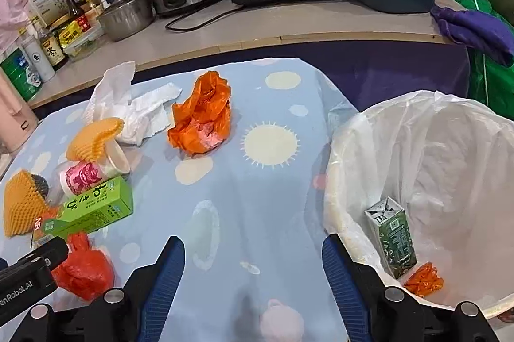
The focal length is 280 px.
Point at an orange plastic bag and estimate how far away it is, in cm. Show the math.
Position in the image: (203, 116)
Edges: (176, 147), (230, 88)
Span in pixels = √((230 − 176)² + (147 − 88)²) = 80 px
Physical span ≈ 9.3 cm
Distance from the camera = focal length × physical span ÷ span in pixels = 280 × 9.3 ÷ 80 = 32.5 cm
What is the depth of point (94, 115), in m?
0.346
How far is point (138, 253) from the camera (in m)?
0.249
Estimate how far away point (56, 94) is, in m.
0.597
